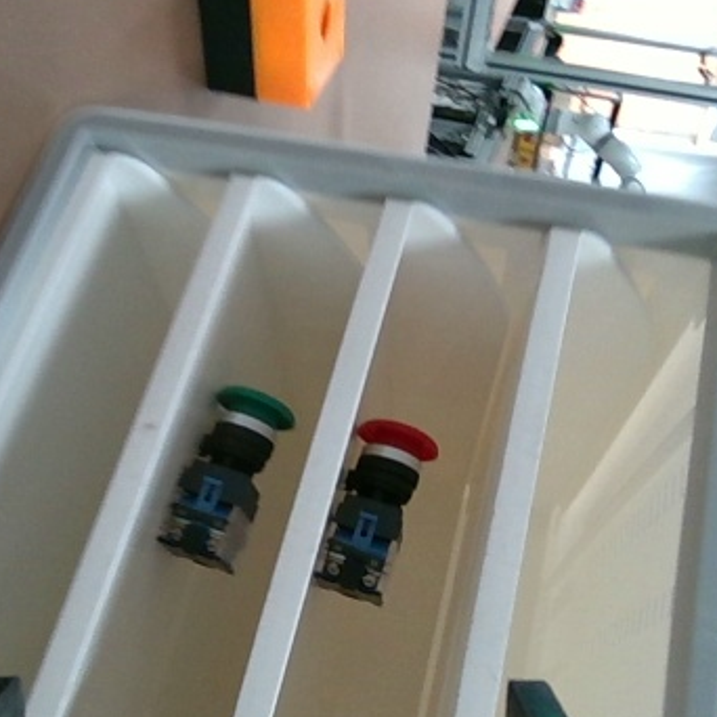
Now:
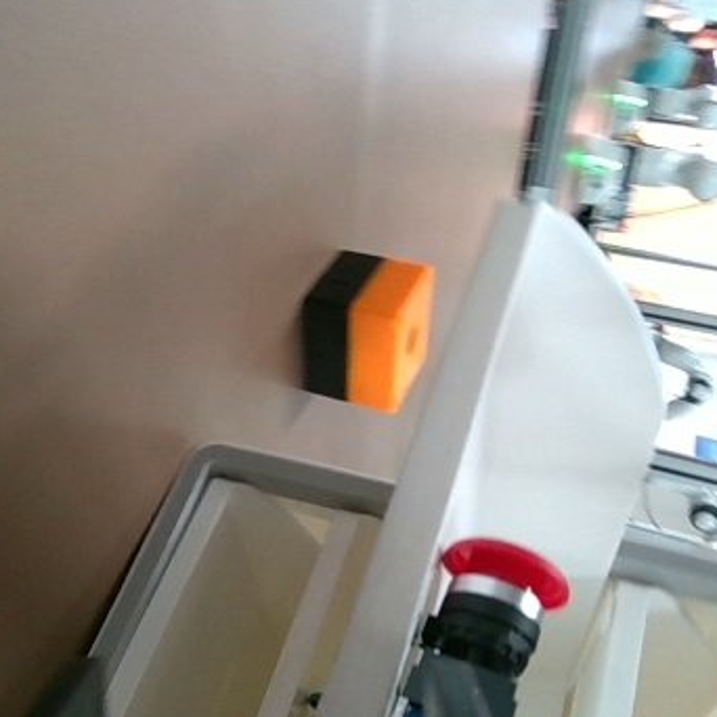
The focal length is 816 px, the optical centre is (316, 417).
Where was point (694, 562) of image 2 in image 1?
[631, 199]
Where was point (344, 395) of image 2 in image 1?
[252, 88]
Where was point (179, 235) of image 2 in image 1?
out of view
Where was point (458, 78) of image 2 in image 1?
out of view
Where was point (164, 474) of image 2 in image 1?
[29, 141]
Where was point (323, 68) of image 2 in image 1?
out of view
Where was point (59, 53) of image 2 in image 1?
out of view
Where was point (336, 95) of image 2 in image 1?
out of view
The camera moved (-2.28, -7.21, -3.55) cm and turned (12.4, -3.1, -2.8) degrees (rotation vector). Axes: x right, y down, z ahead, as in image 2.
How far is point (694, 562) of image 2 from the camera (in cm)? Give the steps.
Match in image 1: (631, 199)
Lens distortion: small
With the camera's turn undone = (631, 199) rotated by (-12.4, 3.1, 2.8) degrees = (678, 394)
Disparity in y = 394 - 562 = -168 px
Pixels from centre = 394 - 417 = -23 px
Depth = (focal length * move down - pixels from centre * move ahead) / disparity = (816 * (-7.21) - (-23) * (-3.55)) / (-168) = (-5883.36 - 81.65) / (-168) = -5965.01 / (-168) = 35.5 cm
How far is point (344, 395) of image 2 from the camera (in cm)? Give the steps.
Match in image 1: (252, 88)
Lens distortion: small
With the camera's turn undone = (252, 88) rotated by (-12.4, 3.1, 2.8) degrees = (310, 279)
Disparity in y = 279 - 395 = -116 px
Pixels from centre = 279 - 417 = -138 px
Depth = (focal length * move down - pixels from centre * move ahead) / disparity = (816 * (-7.21) - (-138) * (-3.55)) / (-116) = (-5883.36 - 489.9) / (-116) = -6373.26 / (-116) = 54.9 cm
